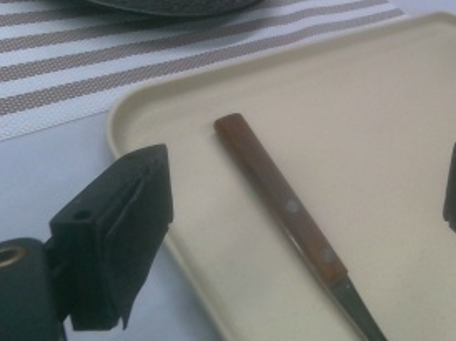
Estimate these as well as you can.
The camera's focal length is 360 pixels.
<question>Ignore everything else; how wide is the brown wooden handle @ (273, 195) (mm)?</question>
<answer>14 mm</answer>
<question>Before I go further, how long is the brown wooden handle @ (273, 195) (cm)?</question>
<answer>9.8 cm</answer>
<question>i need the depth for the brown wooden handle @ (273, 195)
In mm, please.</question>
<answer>176 mm</answer>
